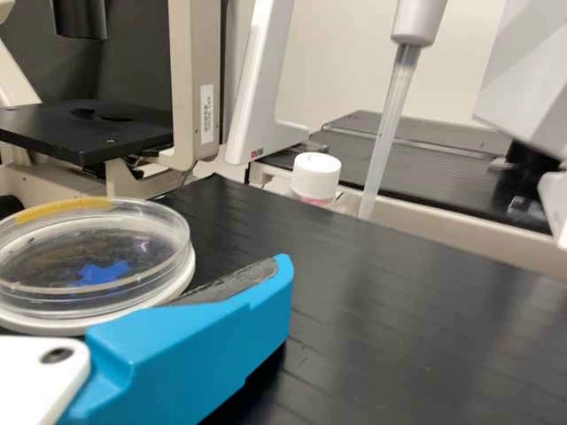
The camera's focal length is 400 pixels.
How much farther away does the point at (513, 108) sit than the white-capped bottle near (316, 177)?
a: 10.7 centimeters
b: 5.6 centimeters
a
How much farther away does the point at (211, 176) sit than the point at (111, 246)?
a: 29.4 centimeters
b: 15.0 centimeters
b
How much farther away does the point at (177, 173) sit than the point at (307, 331)?
a: 21.0 centimeters
b: 44.1 centimeters
c: 10.0 centimeters
a
Which lies at the greater depth: the point at (358, 287) or the point at (421, 359)?
a: the point at (421, 359)
b: the point at (358, 287)
b
